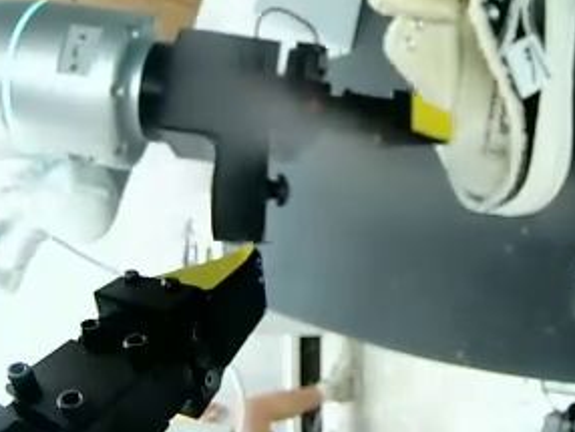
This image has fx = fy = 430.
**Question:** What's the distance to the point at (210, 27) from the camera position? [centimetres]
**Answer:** approximately 64 centimeters

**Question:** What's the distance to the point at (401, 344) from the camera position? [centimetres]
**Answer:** approximately 38 centimeters

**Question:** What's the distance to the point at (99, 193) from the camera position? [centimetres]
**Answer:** approximately 27 centimeters

